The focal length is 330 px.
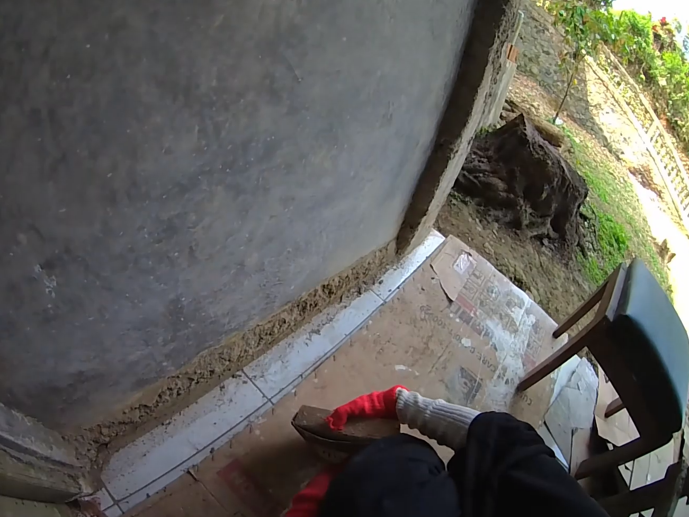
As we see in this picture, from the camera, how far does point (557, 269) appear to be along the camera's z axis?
133.3cm

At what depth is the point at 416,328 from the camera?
0.820m

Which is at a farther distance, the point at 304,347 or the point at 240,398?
the point at 304,347

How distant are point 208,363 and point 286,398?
0.584 ft

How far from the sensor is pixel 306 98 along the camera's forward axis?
0.349 metres

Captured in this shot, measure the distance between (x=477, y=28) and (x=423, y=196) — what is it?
0.462m

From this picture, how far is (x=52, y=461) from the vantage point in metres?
0.273

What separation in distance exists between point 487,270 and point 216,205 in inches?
37.18

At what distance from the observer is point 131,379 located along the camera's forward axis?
0.416 meters

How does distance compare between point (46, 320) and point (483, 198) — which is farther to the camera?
point (483, 198)

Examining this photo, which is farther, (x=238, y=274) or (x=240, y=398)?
(x=240, y=398)

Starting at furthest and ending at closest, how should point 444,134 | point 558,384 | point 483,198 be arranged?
point 483,198 → point 558,384 → point 444,134

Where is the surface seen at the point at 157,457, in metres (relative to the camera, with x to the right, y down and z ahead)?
(-0.338, 0.389, 0.458)

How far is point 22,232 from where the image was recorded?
169mm

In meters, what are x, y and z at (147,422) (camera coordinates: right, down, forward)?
(-0.369, 0.327, 0.488)

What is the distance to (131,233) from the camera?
0.907ft

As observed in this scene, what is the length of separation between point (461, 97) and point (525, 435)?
65.3 centimetres

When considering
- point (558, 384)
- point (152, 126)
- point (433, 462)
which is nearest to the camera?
point (152, 126)

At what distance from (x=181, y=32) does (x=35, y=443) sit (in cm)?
56.0

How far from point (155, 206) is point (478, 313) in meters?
0.891

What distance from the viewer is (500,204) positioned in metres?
1.360

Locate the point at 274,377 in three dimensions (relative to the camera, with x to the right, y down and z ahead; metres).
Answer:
(-0.143, 0.254, 0.648)

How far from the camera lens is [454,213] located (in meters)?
1.320
